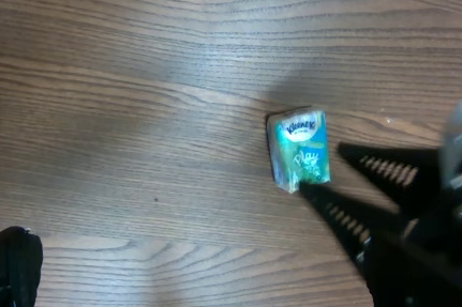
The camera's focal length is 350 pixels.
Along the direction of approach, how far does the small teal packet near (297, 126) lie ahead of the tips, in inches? About 8.6 in, forward only.
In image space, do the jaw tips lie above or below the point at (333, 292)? In the image, the jaw tips are above the point at (333, 292).
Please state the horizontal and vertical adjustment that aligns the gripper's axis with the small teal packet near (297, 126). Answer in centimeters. Move 9.1 cm right and 7.5 cm down.
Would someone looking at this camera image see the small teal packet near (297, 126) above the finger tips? Yes.
